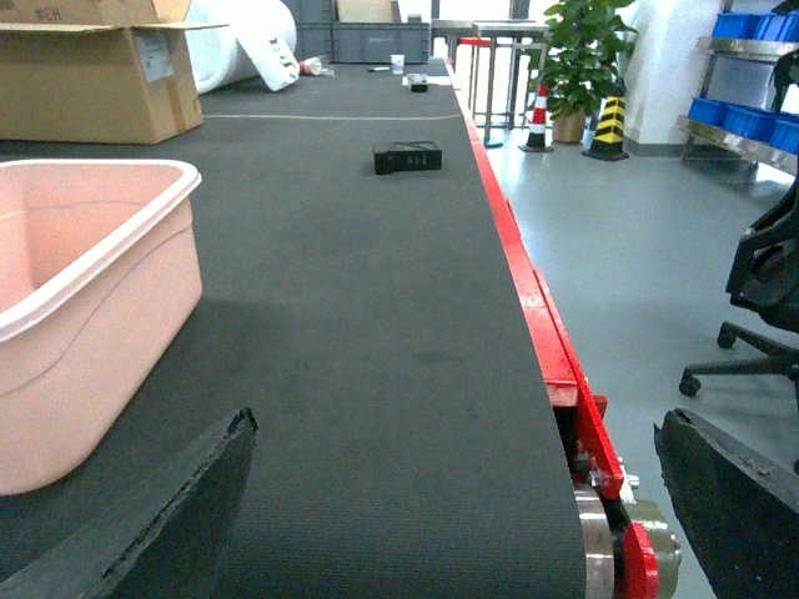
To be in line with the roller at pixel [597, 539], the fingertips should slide 11.7 cm right.
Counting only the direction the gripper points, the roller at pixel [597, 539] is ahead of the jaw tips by 13.7 cm.
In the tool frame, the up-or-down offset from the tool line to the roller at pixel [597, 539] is 23.3 cm down.
